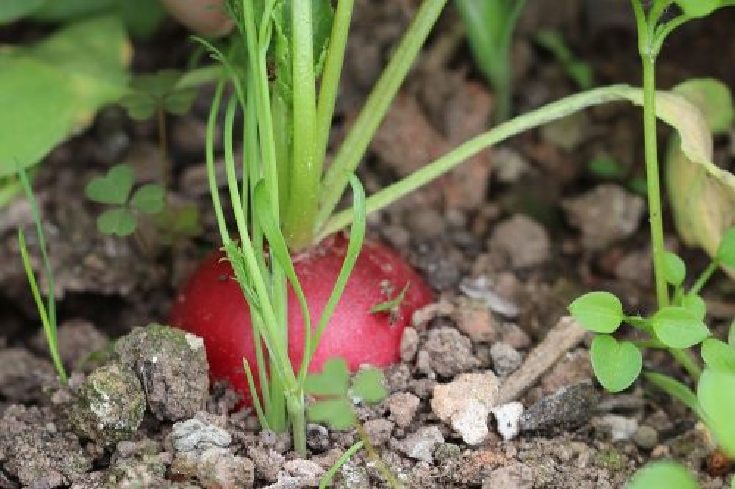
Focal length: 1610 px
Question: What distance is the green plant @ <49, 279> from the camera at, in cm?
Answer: I'd estimate 21.5 centimeters.

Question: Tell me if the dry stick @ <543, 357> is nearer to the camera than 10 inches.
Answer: yes

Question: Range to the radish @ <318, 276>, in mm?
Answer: The depth is 218 millimeters.

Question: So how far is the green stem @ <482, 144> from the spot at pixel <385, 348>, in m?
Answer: They're about 0.031 meters apart.

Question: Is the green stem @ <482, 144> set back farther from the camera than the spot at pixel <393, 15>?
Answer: no

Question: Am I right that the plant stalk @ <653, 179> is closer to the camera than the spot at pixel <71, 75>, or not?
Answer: yes

